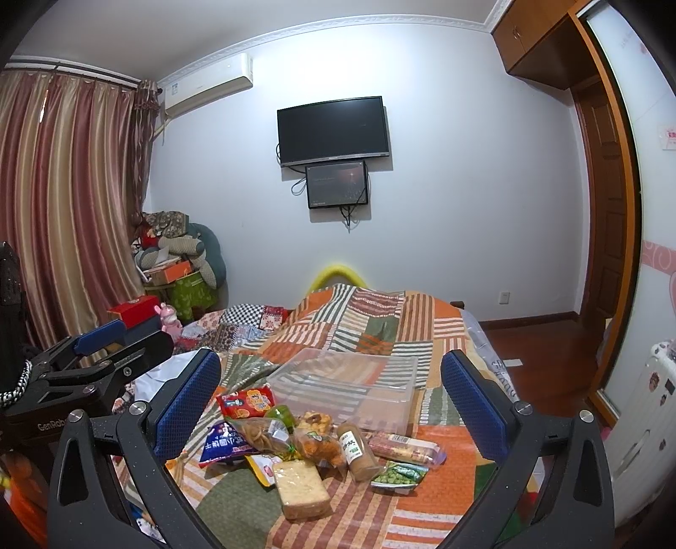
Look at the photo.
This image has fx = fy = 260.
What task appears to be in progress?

Sorting or packing food items

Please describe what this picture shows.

The picture shows a bedroom in which packaged foods and a clear plastic container lie on a patchwork bed cover, with gripper jaws in the foreground and screens mounted on the far wall.

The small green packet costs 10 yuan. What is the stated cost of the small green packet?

10 yuan

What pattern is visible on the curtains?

The curtains have vertical stripes.

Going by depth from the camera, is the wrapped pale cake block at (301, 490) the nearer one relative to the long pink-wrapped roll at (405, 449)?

yes

